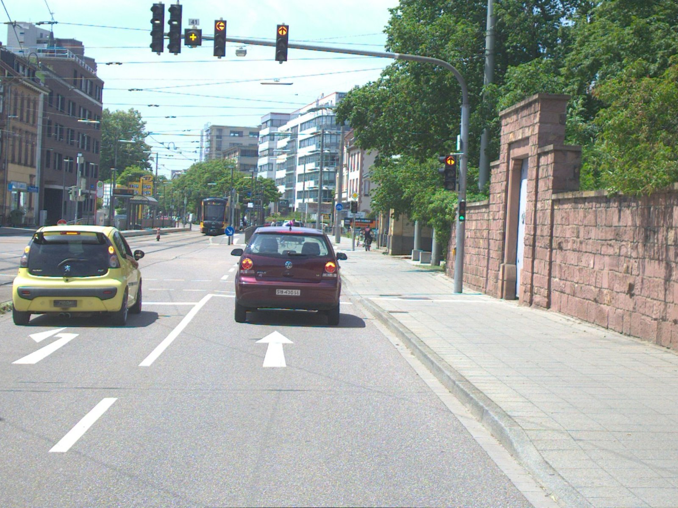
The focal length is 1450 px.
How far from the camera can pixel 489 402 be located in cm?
1174

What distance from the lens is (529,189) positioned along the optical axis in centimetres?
2992

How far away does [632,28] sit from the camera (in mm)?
31653

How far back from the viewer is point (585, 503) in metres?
8.04

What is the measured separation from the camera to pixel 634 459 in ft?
30.6

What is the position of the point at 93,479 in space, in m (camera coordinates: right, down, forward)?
(-1.47, 1.33, 8.64)

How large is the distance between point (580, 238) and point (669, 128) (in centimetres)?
582

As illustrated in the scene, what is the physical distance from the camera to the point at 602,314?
71.1 feet

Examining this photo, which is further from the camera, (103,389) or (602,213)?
(602,213)

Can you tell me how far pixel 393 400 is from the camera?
12.8 meters

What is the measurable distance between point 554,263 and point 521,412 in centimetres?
1476

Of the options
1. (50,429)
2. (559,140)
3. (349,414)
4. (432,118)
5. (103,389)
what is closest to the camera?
(50,429)

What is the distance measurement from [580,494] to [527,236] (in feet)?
72.0

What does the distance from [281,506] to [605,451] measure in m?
2.61

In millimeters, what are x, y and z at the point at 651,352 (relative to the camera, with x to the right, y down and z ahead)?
(3570, 1120, 16655)

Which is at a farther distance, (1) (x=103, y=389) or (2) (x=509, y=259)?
(2) (x=509, y=259)

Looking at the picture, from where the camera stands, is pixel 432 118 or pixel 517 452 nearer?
pixel 517 452

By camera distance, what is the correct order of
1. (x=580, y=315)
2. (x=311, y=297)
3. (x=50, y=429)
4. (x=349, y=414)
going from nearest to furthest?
1. (x=50, y=429)
2. (x=349, y=414)
3. (x=311, y=297)
4. (x=580, y=315)

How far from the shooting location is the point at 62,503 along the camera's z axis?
25.9 ft

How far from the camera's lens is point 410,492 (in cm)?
838

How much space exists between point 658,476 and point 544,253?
17.7 meters

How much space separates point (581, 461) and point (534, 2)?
36.9 metres

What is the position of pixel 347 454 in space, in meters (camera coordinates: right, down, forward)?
(0.05, 1.33, 9.72)
